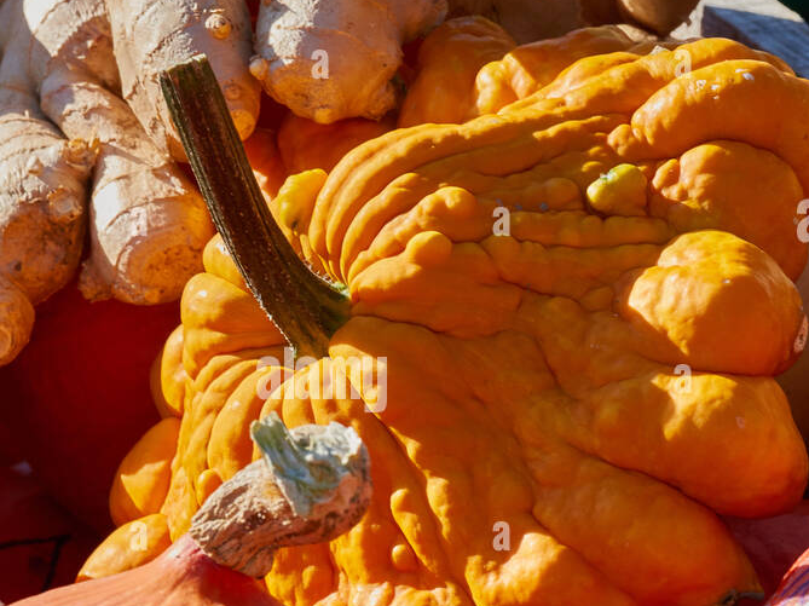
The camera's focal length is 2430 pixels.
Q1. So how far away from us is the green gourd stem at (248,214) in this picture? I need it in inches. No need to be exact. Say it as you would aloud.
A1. twenty-seven inches

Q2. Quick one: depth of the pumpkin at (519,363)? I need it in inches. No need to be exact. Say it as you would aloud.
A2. twenty-seven inches

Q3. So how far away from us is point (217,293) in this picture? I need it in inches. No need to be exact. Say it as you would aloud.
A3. twenty-nine inches

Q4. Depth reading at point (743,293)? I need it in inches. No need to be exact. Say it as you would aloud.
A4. twenty-six inches

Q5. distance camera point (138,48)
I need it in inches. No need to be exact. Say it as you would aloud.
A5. thirty-one inches

